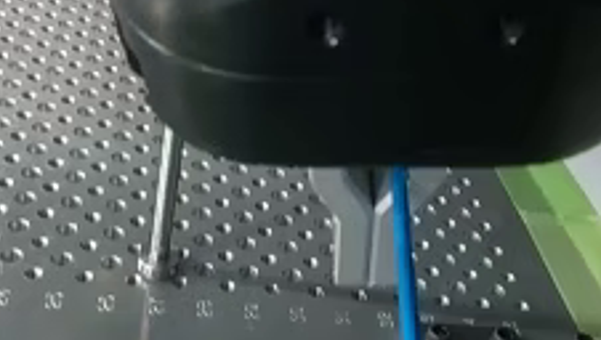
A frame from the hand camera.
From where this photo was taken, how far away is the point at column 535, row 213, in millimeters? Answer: The depth is 445 mm.
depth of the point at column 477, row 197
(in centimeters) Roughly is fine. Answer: Around 45 cm.
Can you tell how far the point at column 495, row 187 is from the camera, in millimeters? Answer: I'd say 459 mm.
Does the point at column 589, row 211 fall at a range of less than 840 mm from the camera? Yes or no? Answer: Yes
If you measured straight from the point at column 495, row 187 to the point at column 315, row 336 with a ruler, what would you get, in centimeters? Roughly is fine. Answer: Around 17 cm.
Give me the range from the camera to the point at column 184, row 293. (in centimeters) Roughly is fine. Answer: Estimated at 34 cm.
